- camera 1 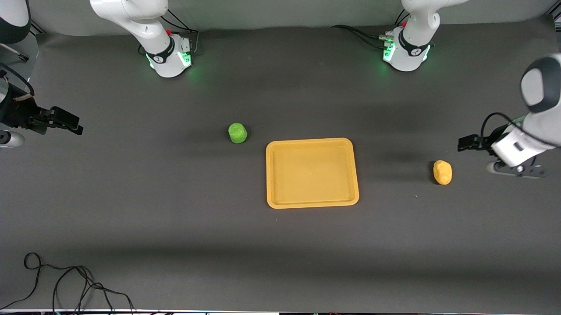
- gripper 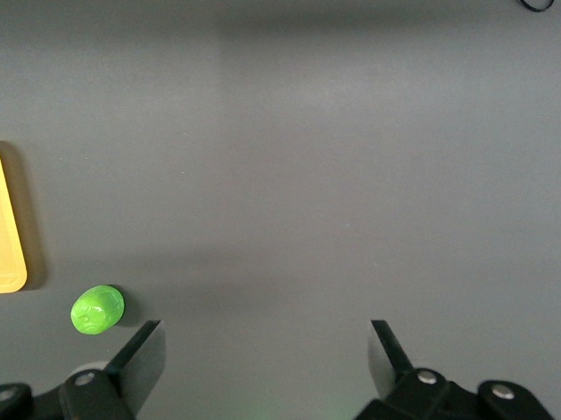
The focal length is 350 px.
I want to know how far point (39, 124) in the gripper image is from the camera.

approximately 57.1 cm

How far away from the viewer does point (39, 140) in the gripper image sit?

approximately 57.6 cm

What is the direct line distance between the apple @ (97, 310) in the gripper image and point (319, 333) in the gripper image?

approximately 38.3 cm

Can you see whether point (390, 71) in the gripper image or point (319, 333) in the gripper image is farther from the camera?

point (319, 333) in the gripper image

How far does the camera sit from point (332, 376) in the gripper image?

approximately 64.9 cm

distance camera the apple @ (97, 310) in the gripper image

approximately 56.6 cm

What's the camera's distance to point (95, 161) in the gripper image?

approximately 58.2 cm

